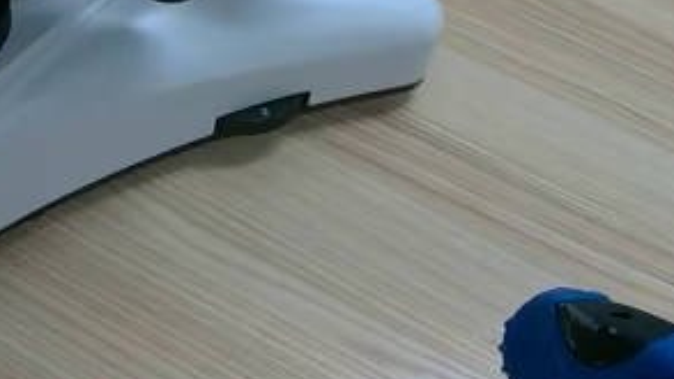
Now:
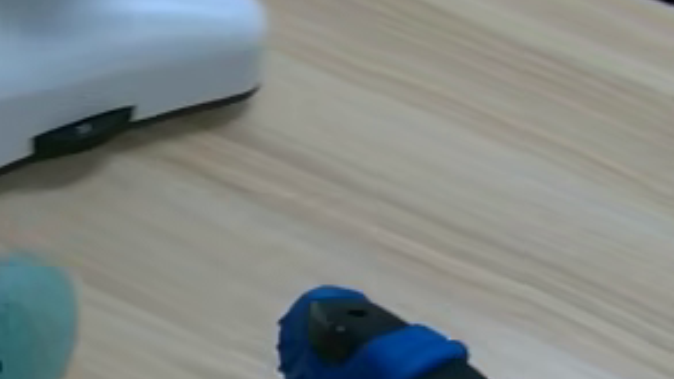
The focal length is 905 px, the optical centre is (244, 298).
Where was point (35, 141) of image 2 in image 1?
[218, 121]
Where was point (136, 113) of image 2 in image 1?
[312, 99]
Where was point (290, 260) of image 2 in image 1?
[451, 249]
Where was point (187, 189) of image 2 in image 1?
[354, 174]
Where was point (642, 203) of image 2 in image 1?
out of view
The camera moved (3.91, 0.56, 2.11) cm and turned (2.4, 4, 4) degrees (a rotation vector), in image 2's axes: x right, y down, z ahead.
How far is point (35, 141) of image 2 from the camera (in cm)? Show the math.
Same point in image 1: (218, 121)
Lens distortion: small
Corrected for the turn = (218, 121) rotated by (-2.4, -4, -4) degrees = (144, 164)
Parallax in x = 144 - 35 = 109 px
Pixels from centre = 144 - 244 = -100 px
Depth = (focal length * move right - pixels from centre * move ahead) / parallax = (905 * 3.91 - (-100) * 2.11) / 109 = (3538.55 - (-211)) / 109 = 3749.55 / 109 = 34.4 cm
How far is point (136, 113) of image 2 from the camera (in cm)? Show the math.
Same point in image 1: (312, 99)
Lens distortion: small
Corrected for the turn = (312, 99) rotated by (-2.4, -4, -4) degrees = (236, 137)
Parallax in x = 236 - 136 = 100 px
Pixels from centre = 236 - 244 = -8 px
Depth = (focal length * move right - pixels from centre * move ahead) / parallax = (905 * 3.91 - (-8) * 2.11) / 100 = (3538.55 - (-16.88)) / 100 = 3555.43 / 100 = 35.6 cm
